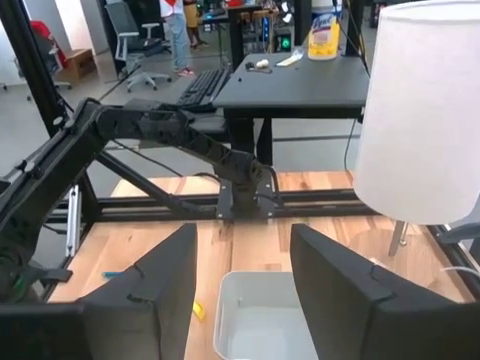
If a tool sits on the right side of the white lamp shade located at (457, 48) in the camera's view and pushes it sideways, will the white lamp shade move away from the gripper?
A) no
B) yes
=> A)
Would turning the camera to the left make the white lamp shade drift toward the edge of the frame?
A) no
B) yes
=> B)
